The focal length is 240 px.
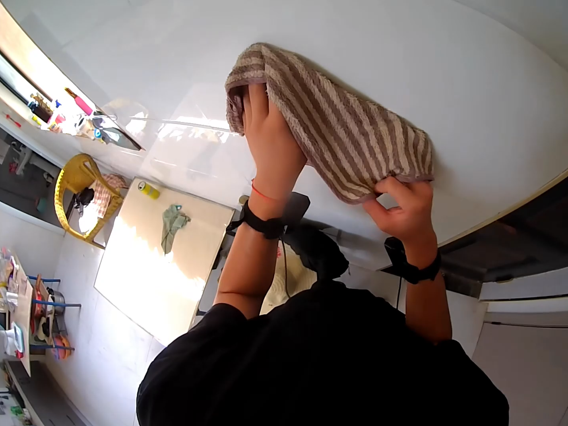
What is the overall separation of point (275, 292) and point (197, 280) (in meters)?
0.407

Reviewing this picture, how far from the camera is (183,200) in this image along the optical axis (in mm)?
1225

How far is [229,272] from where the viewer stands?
1.288ft

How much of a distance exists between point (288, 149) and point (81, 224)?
2.065 meters

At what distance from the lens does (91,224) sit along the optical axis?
1491 millimetres

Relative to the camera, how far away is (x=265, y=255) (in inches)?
15.02

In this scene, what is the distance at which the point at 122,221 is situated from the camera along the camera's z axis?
1.259 m

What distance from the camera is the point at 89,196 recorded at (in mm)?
1612

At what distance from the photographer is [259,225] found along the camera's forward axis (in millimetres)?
351

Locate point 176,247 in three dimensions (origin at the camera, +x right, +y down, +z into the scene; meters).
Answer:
(-0.548, 0.176, 1.151)

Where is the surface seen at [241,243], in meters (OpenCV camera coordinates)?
(-0.067, 0.047, 0.378)

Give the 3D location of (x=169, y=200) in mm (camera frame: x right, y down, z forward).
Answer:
(-621, -67, 1220)

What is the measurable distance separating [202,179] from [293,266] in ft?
2.139

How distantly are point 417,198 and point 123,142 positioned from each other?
897 millimetres

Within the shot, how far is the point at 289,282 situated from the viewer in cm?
105.5

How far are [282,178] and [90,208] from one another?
2.001m

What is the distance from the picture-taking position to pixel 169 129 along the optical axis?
1.523 meters
